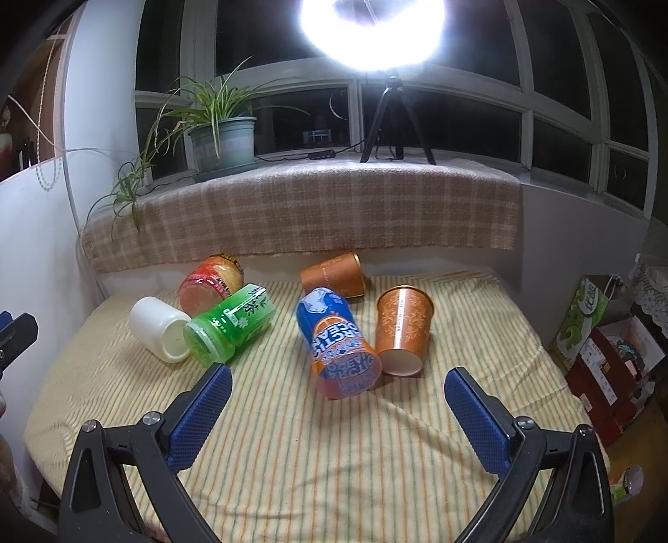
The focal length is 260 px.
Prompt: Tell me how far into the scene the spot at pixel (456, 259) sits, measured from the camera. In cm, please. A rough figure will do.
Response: Approx. 43 centimeters

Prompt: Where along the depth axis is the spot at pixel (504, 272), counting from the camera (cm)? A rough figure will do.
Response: Approx. 44 centimeters

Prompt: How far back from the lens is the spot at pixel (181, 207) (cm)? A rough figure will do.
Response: Approx. 37 centimeters

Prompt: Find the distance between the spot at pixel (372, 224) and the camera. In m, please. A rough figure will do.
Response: Approx. 0.39 meters

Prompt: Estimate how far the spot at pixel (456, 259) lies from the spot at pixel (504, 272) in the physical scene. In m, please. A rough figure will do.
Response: Approx. 0.13 meters

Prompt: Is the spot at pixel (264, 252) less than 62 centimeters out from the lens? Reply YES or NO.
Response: YES

